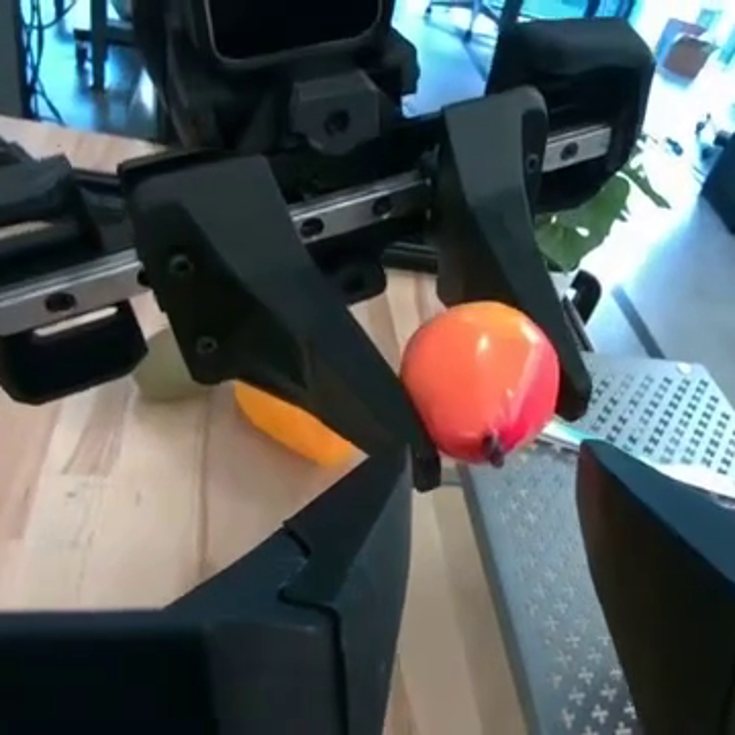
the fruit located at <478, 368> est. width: 27 mm
